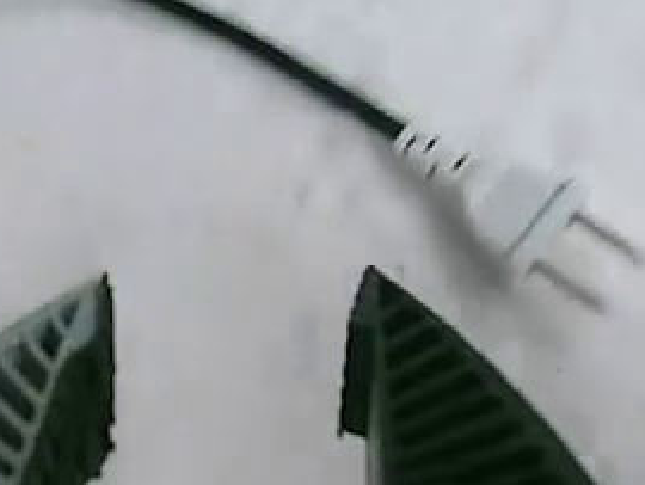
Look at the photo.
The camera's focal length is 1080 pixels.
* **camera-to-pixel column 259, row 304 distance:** 8.8 inches.
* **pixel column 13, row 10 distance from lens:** 9.8 inches.
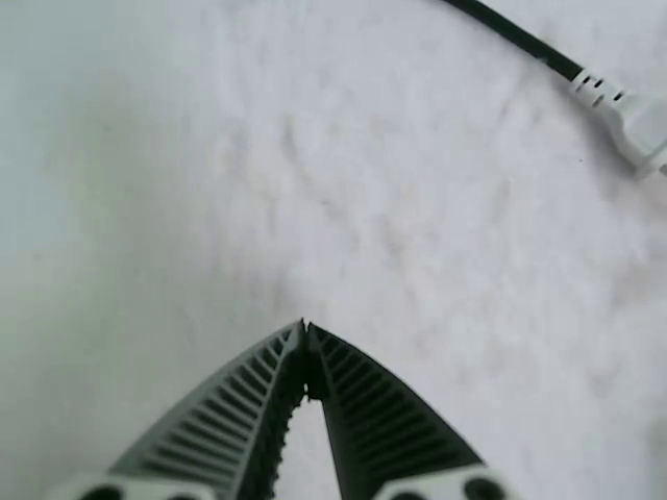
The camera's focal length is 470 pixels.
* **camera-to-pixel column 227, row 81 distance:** 7.0 inches.
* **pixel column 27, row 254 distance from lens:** 7.4 inches.
